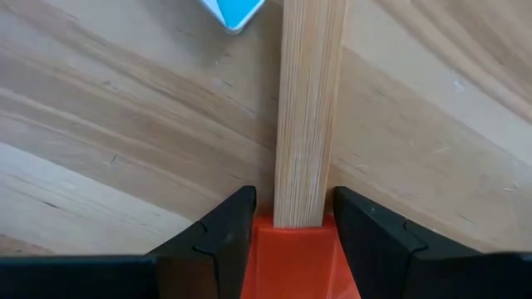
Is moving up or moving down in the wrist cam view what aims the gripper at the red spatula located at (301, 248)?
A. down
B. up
A. down
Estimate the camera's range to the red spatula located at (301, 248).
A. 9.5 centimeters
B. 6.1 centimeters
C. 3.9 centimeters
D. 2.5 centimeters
A. 9.5 centimeters
